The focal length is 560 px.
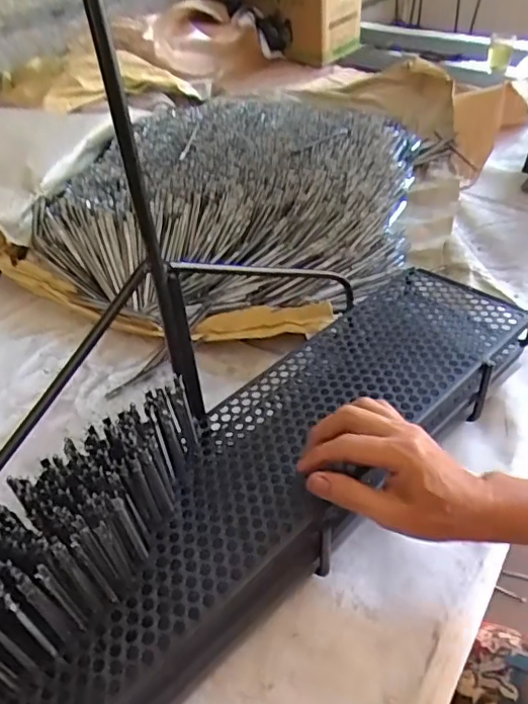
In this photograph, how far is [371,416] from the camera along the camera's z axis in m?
0.401

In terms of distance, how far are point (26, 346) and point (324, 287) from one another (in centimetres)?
37.3

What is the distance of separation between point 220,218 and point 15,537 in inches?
19.56

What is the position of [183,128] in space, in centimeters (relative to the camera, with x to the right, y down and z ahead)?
(-12.6, -34.9, 88.3)

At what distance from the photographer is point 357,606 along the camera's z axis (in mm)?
428

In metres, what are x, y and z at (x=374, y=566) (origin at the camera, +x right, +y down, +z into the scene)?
(0.089, 0.172, 0.451)

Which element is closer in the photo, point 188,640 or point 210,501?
point 188,640

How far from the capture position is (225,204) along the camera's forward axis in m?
0.732

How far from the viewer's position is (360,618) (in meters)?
0.420

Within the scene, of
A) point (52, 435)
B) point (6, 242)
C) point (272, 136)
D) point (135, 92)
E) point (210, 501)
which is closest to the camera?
point (210, 501)

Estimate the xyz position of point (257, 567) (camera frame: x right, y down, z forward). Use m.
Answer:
(-0.004, 0.142, 0.371)

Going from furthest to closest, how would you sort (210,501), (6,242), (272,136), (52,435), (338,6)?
(338,6) → (272,136) → (6,242) → (52,435) → (210,501)

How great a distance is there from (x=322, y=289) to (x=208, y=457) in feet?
1.002

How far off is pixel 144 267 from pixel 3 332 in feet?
1.491

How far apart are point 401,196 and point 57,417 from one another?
0.601 metres

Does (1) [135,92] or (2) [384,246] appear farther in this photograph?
(1) [135,92]

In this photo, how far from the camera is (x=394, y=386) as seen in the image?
488 millimetres

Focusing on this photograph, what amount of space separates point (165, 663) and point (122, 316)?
1.411 ft

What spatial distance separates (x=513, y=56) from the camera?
4.871 ft

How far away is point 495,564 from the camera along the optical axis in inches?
17.18

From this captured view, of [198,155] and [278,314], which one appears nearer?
[278,314]

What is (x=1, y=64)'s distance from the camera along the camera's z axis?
1.066m

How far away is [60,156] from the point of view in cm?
79.5
